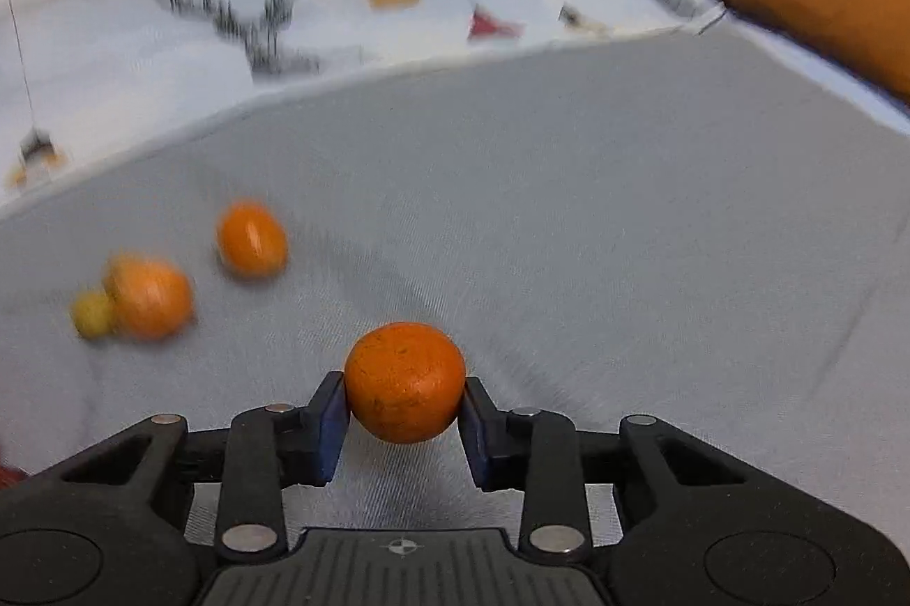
Jaw opening for the large orange near [403, 375]? Roughly is fine.
Answer:
About 0.03 metres.
Along the viewing direction, how far away is the large orange near [403, 375]? Roughly is fine.
Answer:
About 0.13 metres.
How far apart, point to point, are the large orange near [403, 375] and the yellow fruit near [93, 308]? Roughly is fine.
Answer:
About 0.18 metres.
